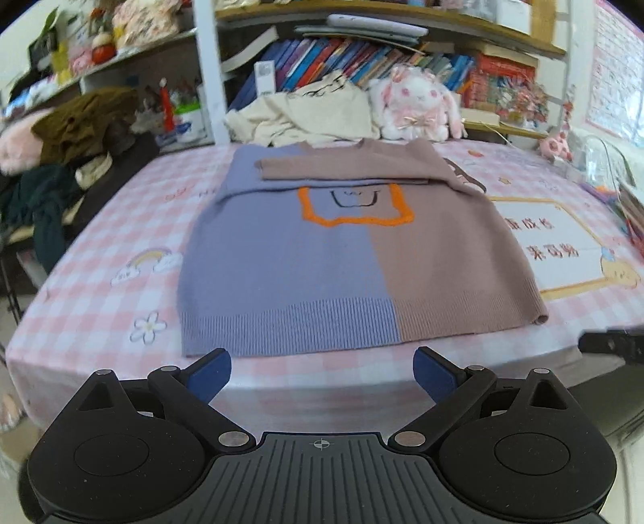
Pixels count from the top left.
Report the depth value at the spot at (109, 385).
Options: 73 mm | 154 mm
73 mm
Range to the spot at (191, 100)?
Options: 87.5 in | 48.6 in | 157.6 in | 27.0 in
27.0 in
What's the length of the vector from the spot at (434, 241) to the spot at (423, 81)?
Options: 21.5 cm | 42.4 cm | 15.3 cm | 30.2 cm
42.4 cm
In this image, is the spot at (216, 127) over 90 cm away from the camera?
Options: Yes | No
No
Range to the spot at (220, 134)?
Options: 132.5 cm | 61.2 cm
61.2 cm
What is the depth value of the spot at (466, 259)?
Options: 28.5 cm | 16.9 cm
28.5 cm
